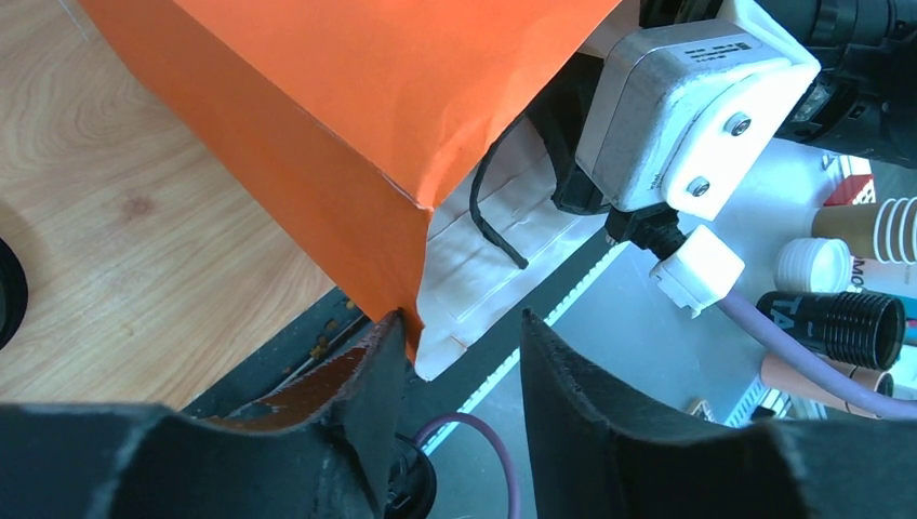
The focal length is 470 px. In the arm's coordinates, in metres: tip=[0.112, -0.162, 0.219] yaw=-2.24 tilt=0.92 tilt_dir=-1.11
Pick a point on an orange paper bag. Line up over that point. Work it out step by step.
Orange paper bag: pixel (348, 100)
Going straight down, the gripper lands at: (312, 263)
Gap right in the picture ≈ -0.045 m (measured parallel to the ground, though from here the point appears right of the landing spot)
Gap up in the picture ≈ 0.056 m
Picture right, in the arm's axes = (cos(yaw), sin(yaw)) = (cos(-2.24), sin(-2.24)) = (-0.620, -0.784)
Picture up, in the arm's axes = (-sin(yaw), cos(yaw)) = (0.784, -0.620)
Move = gap right × picture right + gap up × picture up = -0.045 × (-0.620, -0.784) + 0.056 × (0.784, -0.620) = (0.072, 0.001) m
Goal = tip + move = (0.112, -0.162) + (0.072, 0.001) = (0.184, -0.161) m
Distance to move = √(0.072² + 0.001²) = 0.072 m
Lined up to begin with (within 0.02 m)? 0.072 ≥ 0.02, so no
